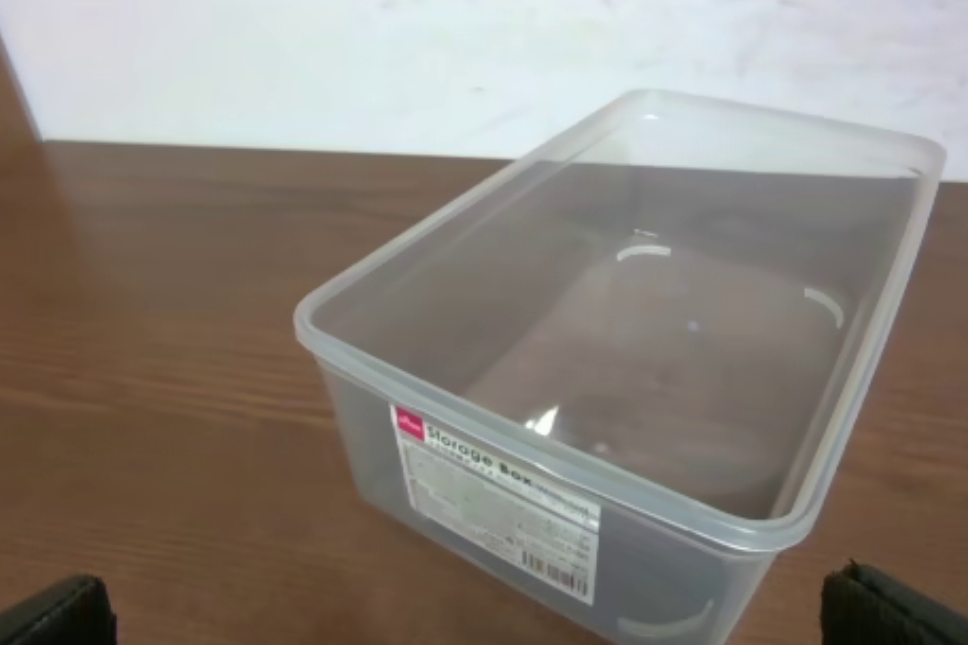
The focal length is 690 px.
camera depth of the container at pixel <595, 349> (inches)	15.6
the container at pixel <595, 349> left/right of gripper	right
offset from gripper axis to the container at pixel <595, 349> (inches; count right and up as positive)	(2.4, -3.8)
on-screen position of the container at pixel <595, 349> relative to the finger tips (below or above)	above
